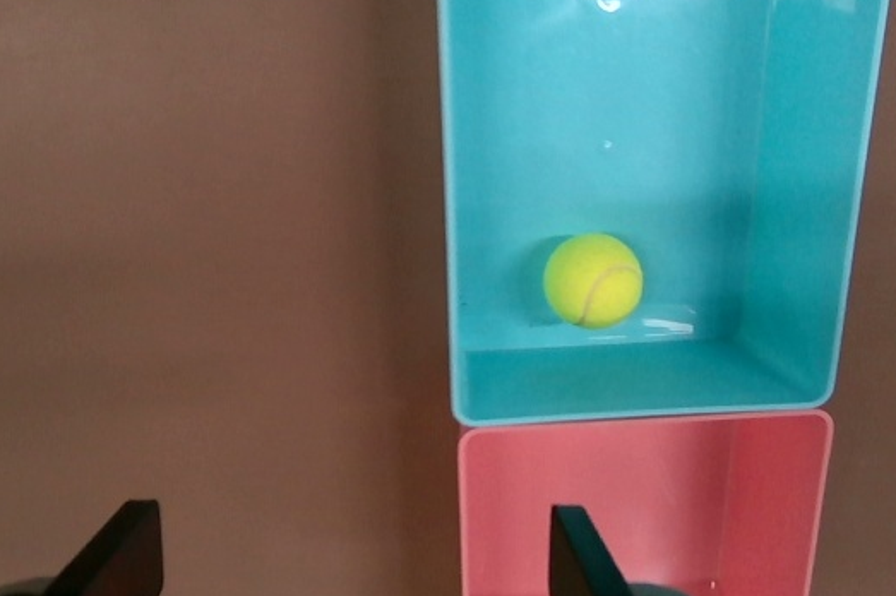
Q1. In terms of distance to the camera, which is greater: the ball or the pink bin?
A1. the pink bin

